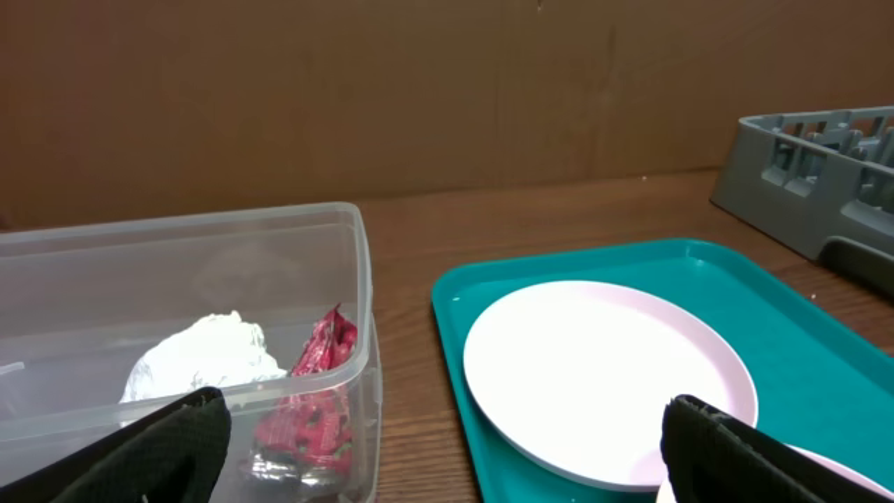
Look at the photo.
In the comparison of the teal plastic tray near column 820, row 372 and the large white round plate near column 584, row 351, the gripper's nearest is the large white round plate.
